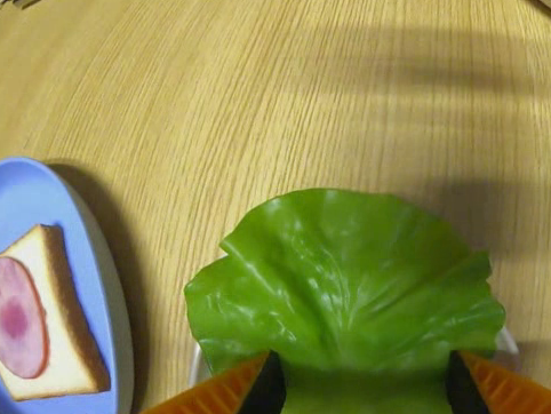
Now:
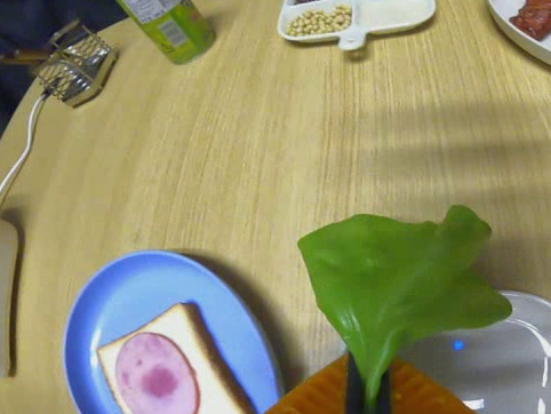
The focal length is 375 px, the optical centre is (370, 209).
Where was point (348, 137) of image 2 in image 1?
[276, 44]
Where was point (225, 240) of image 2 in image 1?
[106, 152]
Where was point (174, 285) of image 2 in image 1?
[42, 202]
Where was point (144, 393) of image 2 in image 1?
[1, 331]
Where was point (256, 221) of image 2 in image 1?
[144, 132]
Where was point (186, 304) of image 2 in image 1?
[48, 227]
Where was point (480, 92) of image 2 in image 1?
[458, 19]
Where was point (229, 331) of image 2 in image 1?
[83, 264]
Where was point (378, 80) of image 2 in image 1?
out of view
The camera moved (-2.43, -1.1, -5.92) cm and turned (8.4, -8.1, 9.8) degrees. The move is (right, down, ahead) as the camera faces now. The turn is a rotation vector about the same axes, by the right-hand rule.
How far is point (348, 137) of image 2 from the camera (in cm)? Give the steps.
In image 1: (276, 44)
Lens distortion: too large to triangulate
Depth ≈ 27.4 cm
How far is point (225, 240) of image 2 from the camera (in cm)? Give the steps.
In image 1: (106, 152)
Lens distortion: too large to triangulate
Depth ≈ 26.2 cm
